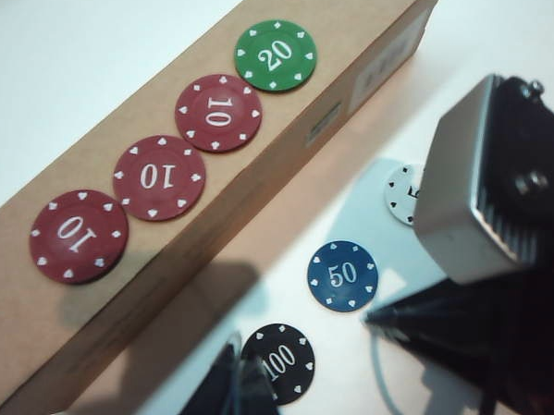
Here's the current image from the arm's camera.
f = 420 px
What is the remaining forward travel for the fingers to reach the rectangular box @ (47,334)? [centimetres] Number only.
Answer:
4.8
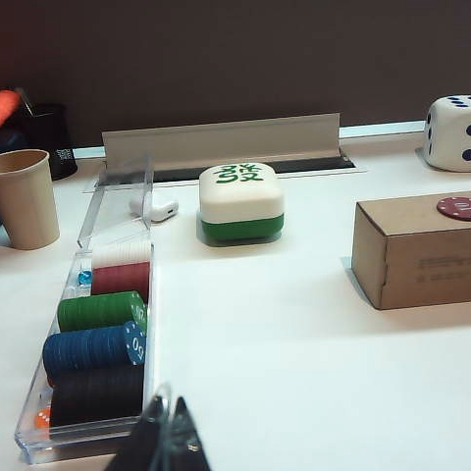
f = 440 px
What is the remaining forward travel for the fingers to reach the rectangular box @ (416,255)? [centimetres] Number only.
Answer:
22.2
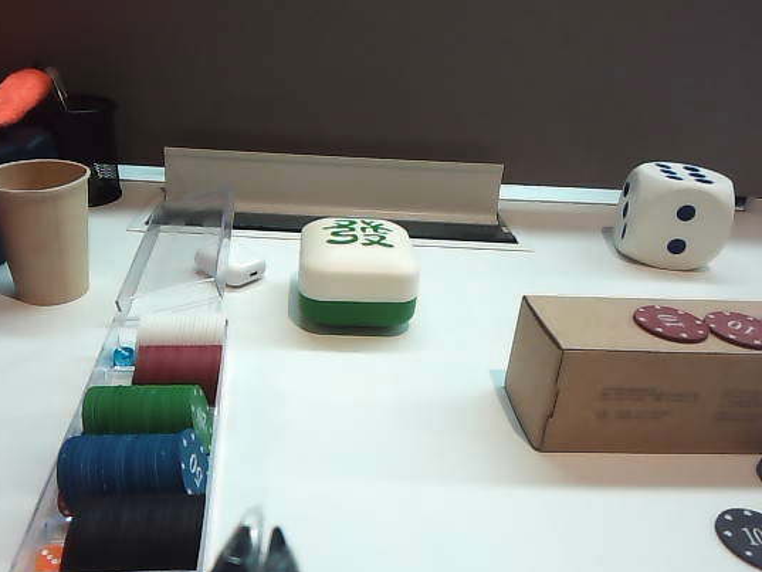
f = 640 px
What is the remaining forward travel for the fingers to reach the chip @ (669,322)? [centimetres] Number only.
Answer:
24.5
